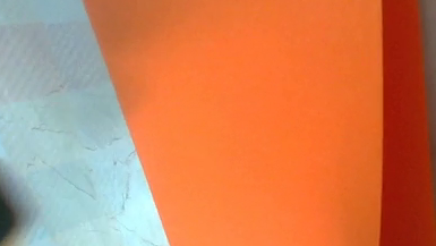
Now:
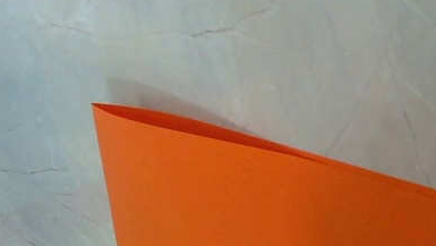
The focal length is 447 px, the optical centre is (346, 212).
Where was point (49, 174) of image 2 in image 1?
[77, 68]
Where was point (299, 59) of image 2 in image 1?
out of view
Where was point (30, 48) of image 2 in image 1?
out of view
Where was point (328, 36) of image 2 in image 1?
out of view
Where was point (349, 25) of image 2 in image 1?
out of view
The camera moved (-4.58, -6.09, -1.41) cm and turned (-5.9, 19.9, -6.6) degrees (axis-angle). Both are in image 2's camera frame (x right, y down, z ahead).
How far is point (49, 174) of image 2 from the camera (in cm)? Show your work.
Match in image 1: (77, 68)
Lens distortion: small
Without the rotation = (77, 68) rotated by (5.9, -19.9, 6.6) degrees = (-198, -104)
Shift in y = -104 − 174 = -278 px
Pixels from centre = -104 − 212 = -316 px
Depth = (focal length × move down − pixels from centre × move ahead) ÷ shift = (447 × (-6.09) − (-316) × (-1.41)) ÷ (-278) = (-2722.23 − 445.56) ÷ (-278) = -3167.79 ÷ (-278) = 11.4 cm
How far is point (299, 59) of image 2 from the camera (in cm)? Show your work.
Match in image 1: out of view, so can't triangulate
Estimated depth ≈ 7.1 cm
